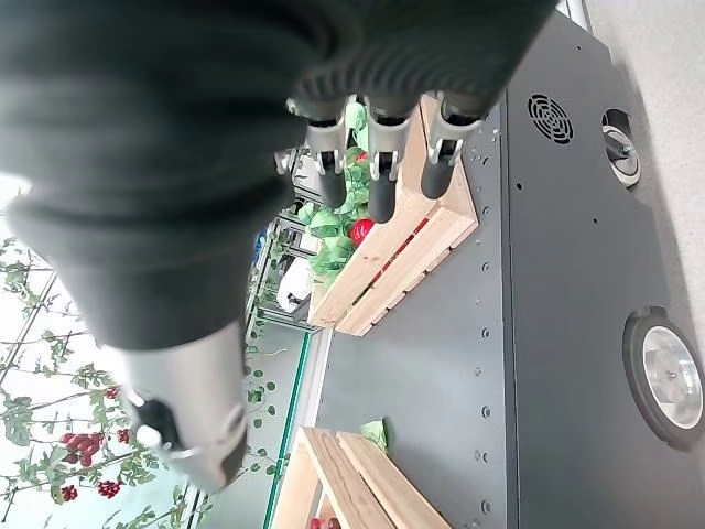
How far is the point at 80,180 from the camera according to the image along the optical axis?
0.045m

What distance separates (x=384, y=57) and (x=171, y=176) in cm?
4.3

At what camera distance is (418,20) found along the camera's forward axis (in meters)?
0.056

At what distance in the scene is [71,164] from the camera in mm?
44

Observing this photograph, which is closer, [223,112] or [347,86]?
[223,112]

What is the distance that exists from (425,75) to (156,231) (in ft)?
0.193

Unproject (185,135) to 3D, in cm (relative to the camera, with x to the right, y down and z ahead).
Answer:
(-2.0, -1.9, 4.5)

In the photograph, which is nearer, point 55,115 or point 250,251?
point 55,115

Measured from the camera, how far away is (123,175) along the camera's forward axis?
4.5cm

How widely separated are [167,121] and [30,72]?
0.048ft

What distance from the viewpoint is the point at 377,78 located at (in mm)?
68

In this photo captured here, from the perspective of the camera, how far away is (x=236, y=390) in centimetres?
7.9

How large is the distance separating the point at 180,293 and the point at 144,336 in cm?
1.1

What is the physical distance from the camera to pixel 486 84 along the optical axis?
76mm

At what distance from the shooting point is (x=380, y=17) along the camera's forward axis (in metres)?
0.054

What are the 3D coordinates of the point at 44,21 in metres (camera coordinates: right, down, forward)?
(-0.031, -0.027, 0.035)

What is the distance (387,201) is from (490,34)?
13.5 cm

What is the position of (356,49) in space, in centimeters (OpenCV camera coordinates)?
(0.3, -4.0, 6.0)

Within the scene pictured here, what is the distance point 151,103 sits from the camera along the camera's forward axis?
41mm

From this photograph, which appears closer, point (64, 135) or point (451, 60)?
point (64, 135)
